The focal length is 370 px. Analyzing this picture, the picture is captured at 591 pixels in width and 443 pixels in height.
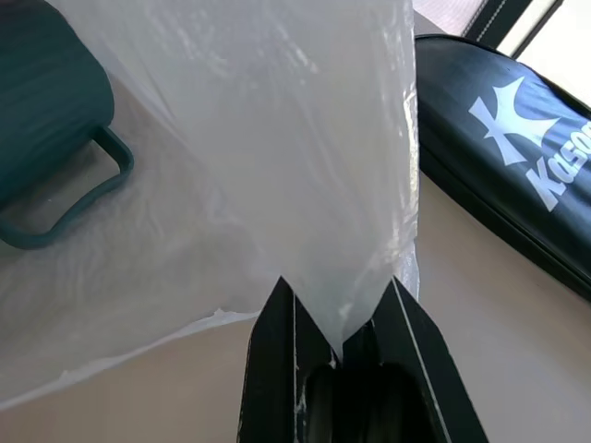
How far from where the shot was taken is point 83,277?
0.180 meters

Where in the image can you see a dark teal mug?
(46,120)

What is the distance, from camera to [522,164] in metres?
0.274

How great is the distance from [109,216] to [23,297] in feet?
0.182

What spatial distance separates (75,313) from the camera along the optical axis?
0.168 meters

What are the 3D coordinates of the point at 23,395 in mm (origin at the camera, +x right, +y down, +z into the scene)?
(-107, 70, 145)

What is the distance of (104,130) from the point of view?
19.4 centimetres

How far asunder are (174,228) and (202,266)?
0.025 meters

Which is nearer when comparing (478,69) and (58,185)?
(58,185)

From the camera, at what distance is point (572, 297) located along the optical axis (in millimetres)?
254

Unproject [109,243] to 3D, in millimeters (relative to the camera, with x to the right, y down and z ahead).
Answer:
(-96, 12, 193)

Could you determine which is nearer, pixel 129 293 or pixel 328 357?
pixel 328 357

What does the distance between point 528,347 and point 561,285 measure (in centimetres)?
6.9

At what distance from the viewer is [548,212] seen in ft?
0.835

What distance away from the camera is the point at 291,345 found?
0.062m

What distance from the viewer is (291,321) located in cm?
6.5

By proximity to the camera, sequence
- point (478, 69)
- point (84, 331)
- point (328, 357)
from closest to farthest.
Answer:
point (328, 357) → point (84, 331) → point (478, 69)

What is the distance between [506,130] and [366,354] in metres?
0.298
